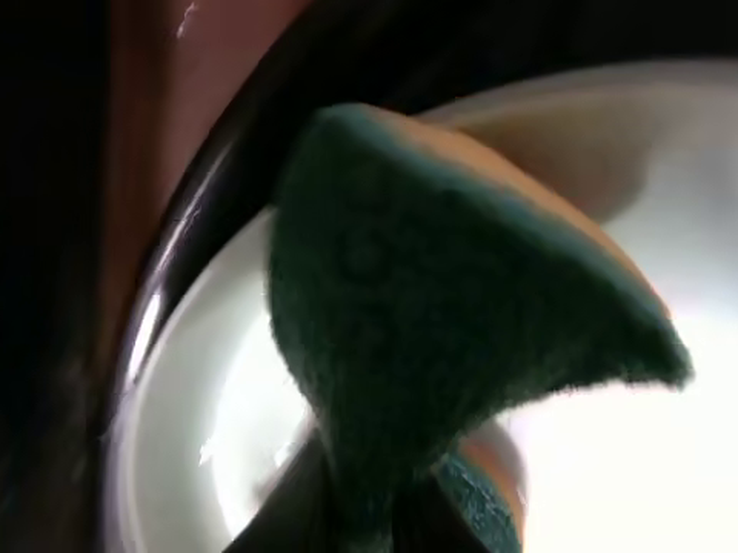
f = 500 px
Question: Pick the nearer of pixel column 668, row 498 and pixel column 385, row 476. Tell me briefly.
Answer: Pixel column 385, row 476 is nearer.

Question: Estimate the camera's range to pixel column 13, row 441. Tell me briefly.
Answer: I'd say 127 millimetres.

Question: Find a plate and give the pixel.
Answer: column 726, row 430

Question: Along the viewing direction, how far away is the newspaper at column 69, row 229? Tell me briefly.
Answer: I can't answer that: there isn't a newspaper in the photo.

